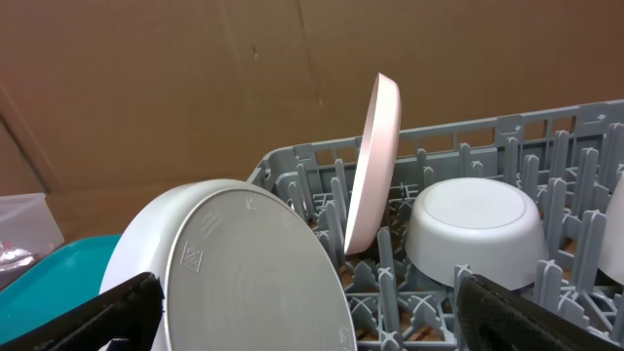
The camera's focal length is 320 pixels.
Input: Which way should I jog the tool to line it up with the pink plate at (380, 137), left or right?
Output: Right.
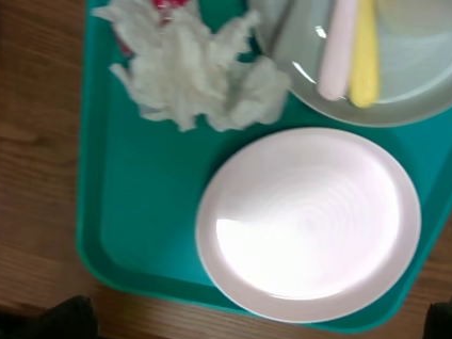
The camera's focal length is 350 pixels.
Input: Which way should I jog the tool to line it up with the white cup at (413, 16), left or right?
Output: Right.
